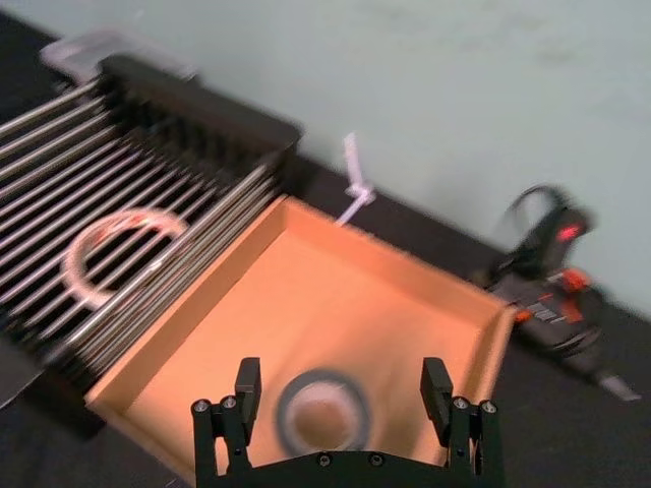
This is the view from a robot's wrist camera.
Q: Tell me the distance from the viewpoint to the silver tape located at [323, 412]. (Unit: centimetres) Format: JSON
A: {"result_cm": 26.6}
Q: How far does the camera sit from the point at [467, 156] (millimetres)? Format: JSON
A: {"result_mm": 342}
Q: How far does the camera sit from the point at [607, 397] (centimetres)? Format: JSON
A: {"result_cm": 28.8}
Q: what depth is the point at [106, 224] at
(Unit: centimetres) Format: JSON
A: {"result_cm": 32.6}
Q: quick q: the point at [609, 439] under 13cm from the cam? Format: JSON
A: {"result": false}
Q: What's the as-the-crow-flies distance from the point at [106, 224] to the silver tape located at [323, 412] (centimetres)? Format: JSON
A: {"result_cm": 22.9}
